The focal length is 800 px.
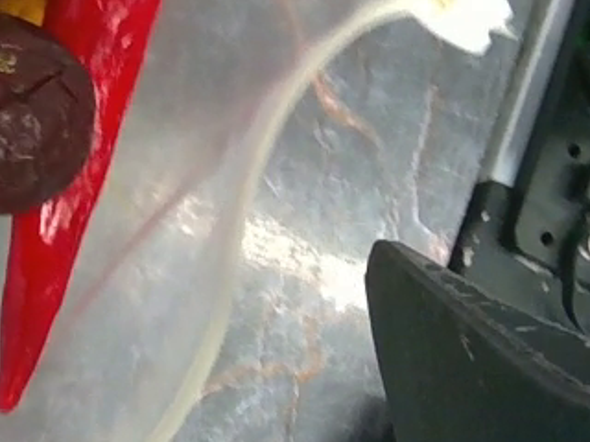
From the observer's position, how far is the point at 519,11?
0.366 metres

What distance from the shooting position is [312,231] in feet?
1.071

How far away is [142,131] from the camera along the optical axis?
0.302 m

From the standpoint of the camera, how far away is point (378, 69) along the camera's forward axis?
34.0 cm

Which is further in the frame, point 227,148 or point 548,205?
point 548,205

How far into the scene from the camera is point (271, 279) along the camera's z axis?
31.9cm

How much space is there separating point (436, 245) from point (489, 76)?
0.078m

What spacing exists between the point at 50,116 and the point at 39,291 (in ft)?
0.167

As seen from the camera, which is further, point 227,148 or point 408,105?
point 408,105

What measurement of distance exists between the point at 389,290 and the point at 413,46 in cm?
22.5

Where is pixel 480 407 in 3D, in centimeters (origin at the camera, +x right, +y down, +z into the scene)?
(2.2, 2.3, 10.7)

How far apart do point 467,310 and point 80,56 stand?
0.122m

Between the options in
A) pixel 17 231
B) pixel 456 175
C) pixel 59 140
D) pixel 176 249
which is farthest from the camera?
pixel 456 175

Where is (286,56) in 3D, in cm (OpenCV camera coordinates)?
(-0.4, -6.7, 32.6)

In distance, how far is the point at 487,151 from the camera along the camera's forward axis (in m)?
0.357

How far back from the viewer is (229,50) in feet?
1.039

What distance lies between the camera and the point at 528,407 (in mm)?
95

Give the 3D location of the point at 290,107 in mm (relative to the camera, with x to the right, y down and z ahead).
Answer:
(-3, -45, 318)

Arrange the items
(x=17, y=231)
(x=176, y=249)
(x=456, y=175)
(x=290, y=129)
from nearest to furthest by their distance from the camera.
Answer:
1. (x=17, y=231)
2. (x=176, y=249)
3. (x=290, y=129)
4. (x=456, y=175)

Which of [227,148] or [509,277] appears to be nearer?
[227,148]

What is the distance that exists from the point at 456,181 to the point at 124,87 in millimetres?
185

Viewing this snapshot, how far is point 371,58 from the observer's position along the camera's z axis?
13.36 inches
